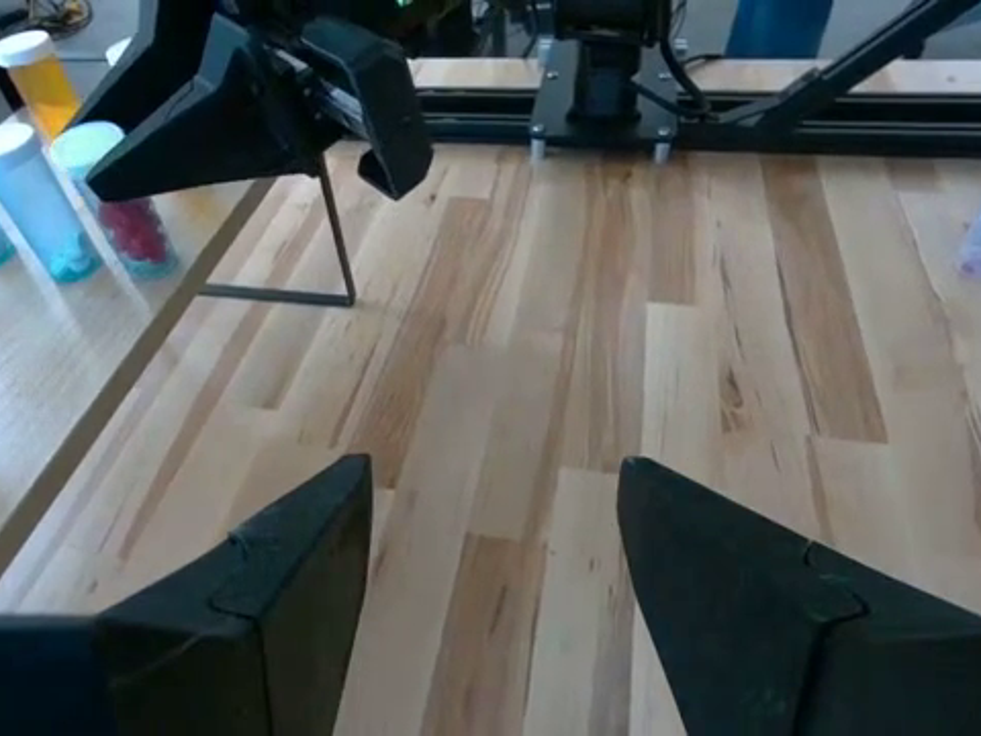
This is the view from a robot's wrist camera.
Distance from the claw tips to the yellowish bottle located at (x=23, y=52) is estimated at 14in.
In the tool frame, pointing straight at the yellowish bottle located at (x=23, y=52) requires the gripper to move up.
